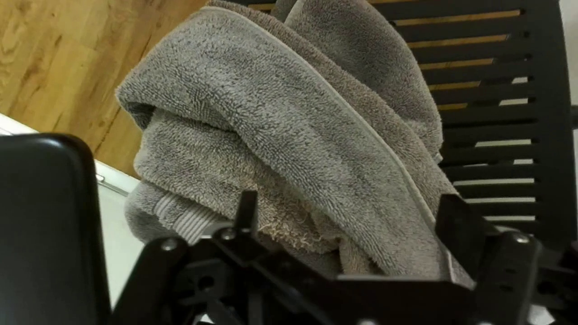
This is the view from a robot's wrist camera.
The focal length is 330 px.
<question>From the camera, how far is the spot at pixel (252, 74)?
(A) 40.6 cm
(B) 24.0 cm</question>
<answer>B</answer>
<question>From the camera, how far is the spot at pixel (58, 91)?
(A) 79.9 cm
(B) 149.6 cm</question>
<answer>A</answer>
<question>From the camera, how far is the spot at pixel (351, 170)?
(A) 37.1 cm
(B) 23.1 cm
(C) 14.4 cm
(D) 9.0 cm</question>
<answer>B</answer>
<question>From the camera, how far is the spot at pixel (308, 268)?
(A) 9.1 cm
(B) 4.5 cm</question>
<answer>A</answer>
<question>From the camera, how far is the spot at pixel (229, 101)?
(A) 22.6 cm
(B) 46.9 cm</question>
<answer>A</answer>
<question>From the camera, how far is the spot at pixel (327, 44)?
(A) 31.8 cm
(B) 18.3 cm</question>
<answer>A</answer>
